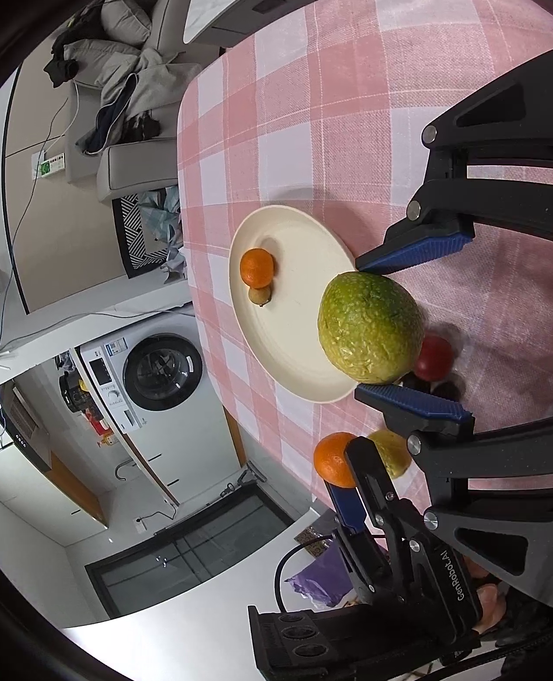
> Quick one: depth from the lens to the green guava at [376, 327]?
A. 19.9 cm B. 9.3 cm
B
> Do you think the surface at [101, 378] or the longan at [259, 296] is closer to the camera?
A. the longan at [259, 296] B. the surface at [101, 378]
A
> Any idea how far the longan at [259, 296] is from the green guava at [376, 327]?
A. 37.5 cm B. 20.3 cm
B
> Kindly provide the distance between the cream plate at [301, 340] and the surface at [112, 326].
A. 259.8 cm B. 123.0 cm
B
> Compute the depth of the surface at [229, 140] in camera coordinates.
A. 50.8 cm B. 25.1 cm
B
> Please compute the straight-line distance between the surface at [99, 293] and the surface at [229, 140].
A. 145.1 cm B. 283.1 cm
A
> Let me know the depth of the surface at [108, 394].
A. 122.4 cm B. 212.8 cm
A
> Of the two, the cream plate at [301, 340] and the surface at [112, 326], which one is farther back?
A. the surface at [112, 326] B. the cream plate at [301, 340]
A
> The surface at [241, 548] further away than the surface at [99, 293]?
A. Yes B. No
A
